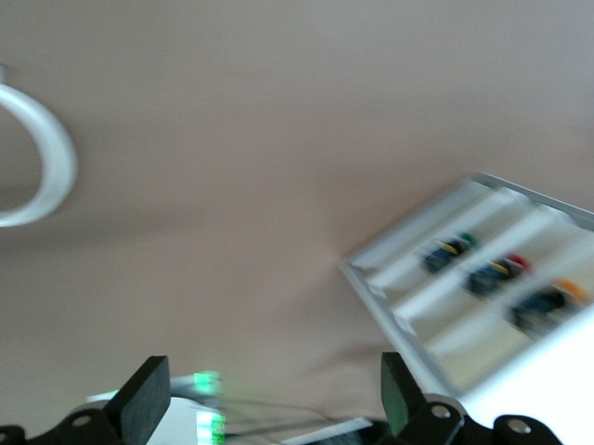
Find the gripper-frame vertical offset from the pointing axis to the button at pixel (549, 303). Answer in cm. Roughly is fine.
Down by 5 centimeters

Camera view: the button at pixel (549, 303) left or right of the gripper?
Right

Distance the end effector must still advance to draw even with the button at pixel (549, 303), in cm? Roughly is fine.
24 centimeters

